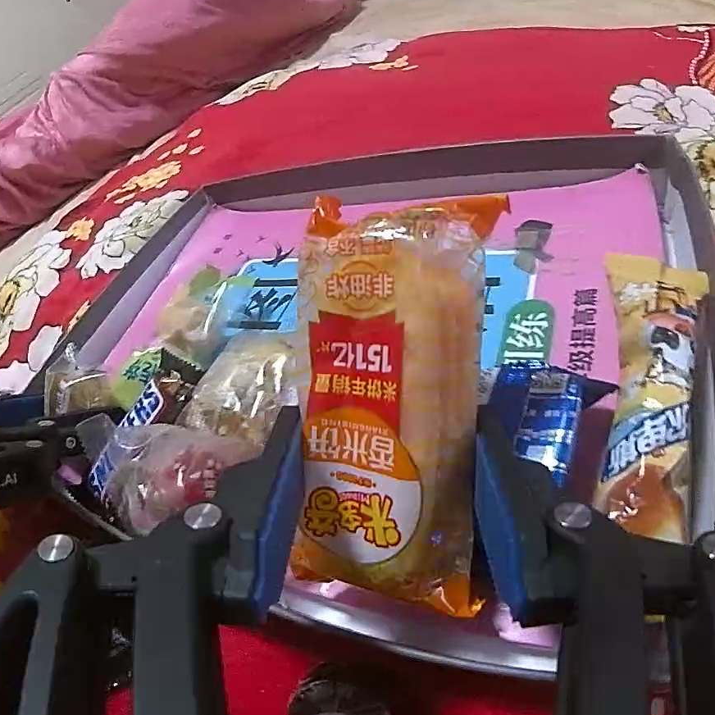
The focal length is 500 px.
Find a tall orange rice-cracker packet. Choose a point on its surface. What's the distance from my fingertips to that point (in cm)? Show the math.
Where the fingertips would meet: pixel (394, 429), depth: about 12.9 cm
Tall orange rice-cracker packet: pixel (388, 284), depth: about 10.4 cm
Forward = object depth - fingertip depth = 10.4 - 12.9 = -2.5 cm
Right of the fingertips: about -0.1 cm
Down from the fingertips: about -3.8 cm
Distance = sqrt(forward^2 + right^2 + down^2) = sqrt((-2.5)^2 + (-0.1)^2 + (-3.8)^2) = 4.5 cm
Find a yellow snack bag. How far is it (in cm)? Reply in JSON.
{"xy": [643, 485], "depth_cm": 10.2}
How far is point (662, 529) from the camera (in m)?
0.095
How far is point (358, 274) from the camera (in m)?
0.108
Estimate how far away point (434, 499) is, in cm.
10.0
